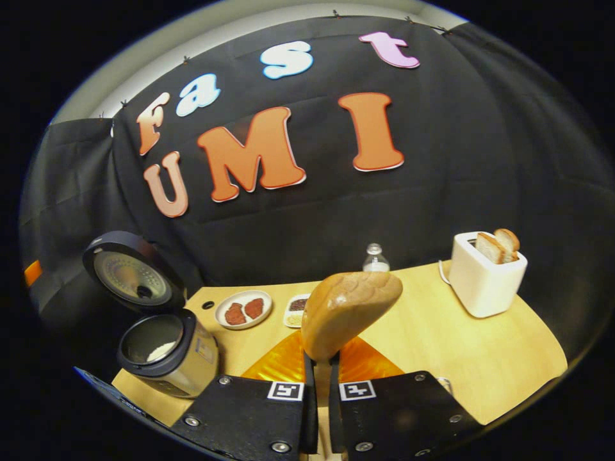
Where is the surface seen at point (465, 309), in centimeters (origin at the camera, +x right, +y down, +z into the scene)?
(37.6, 21.4, 35.1)

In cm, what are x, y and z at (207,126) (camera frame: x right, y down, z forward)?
(-37.8, -43.8, 60.9)

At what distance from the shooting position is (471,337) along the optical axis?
0.26m

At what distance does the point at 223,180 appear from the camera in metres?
0.68

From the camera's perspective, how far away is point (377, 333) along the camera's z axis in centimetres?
38.7

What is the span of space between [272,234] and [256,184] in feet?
0.67

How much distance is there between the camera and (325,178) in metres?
0.62

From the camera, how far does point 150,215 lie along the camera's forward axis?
79.4 centimetres

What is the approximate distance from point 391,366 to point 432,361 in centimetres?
32.7

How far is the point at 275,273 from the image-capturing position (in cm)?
78.4

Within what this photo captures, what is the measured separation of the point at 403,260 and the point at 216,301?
2.351ft

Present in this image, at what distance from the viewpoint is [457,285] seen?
413 millimetres

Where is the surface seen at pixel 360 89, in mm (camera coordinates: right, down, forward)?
(160, -517, 498)

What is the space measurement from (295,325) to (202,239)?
57.2 cm

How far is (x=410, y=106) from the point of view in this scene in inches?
19.23

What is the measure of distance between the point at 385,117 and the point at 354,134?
12.4 centimetres

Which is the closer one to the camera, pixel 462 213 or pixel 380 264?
pixel 380 264

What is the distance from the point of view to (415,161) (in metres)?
0.55

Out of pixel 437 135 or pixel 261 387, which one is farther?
pixel 437 135

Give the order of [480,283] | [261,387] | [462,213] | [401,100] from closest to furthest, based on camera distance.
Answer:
[261,387] → [480,283] → [401,100] → [462,213]

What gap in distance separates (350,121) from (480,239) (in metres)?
0.52

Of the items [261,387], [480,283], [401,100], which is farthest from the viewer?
[401,100]

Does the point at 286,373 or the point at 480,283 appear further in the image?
the point at 480,283
